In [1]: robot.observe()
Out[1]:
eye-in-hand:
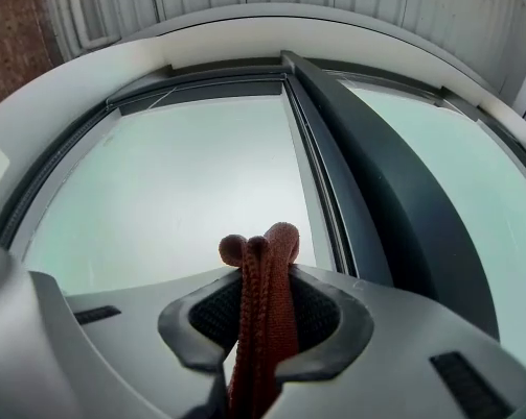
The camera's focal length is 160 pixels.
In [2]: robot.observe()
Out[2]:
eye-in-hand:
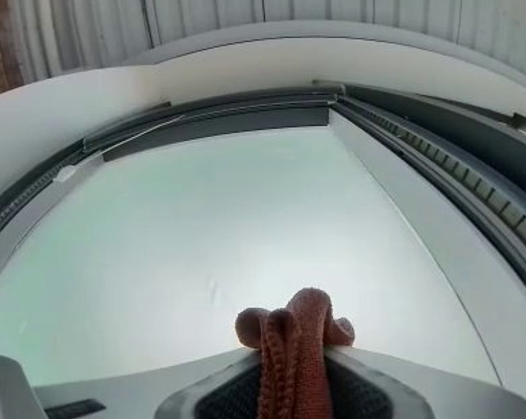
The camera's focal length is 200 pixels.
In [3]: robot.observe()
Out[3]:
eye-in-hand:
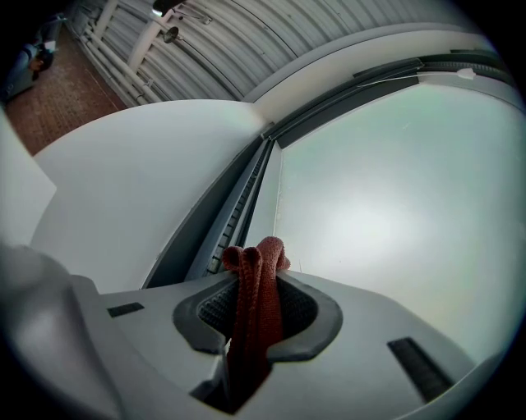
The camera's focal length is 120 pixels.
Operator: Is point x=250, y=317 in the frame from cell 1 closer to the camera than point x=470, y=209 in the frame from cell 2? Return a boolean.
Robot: true
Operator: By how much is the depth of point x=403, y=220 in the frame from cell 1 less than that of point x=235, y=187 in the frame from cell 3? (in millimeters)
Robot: 121mm
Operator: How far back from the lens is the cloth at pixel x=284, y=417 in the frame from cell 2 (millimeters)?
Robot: 54mm
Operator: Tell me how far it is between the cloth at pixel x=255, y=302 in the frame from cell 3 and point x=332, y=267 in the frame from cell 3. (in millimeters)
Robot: 87mm
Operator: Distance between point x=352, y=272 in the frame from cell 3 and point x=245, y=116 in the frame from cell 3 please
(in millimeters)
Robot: 848mm
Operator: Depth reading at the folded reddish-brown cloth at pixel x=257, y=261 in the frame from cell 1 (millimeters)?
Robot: 94mm
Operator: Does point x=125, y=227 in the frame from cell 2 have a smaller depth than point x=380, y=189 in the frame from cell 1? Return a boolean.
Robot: false
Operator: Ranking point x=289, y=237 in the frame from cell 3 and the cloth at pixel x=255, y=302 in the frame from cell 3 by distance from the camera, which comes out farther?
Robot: point x=289, y=237 in the frame from cell 3
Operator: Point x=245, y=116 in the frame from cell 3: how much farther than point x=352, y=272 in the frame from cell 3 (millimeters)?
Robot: 558mm
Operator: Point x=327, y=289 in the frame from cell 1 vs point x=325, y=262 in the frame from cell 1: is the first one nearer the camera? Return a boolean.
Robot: true
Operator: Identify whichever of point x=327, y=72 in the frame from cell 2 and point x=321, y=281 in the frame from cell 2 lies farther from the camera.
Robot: point x=327, y=72 in the frame from cell 2
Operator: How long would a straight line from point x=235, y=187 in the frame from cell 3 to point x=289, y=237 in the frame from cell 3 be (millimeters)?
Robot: 131mm
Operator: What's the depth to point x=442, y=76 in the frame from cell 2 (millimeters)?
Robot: 974mm
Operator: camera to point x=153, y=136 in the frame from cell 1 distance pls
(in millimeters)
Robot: 402mm
